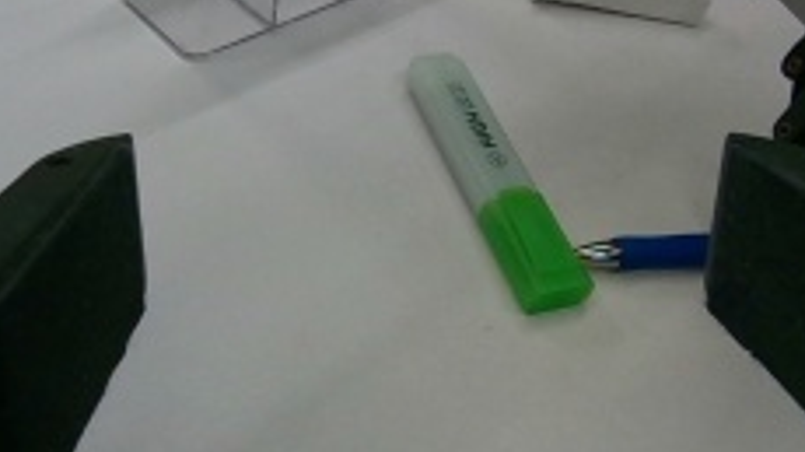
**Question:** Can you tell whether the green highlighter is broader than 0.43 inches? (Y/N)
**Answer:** Y

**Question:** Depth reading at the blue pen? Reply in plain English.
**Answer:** The blue pen is at a depth of 10.4 inches.

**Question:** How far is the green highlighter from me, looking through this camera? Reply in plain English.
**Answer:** The z-distance from the camera to the green highlighter is 9.7 inches.

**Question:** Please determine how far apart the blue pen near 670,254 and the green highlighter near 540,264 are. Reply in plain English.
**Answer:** The green highlighter near 540,264 lies at a distance from the blue pen near 670,254 of about 2.1 inches.

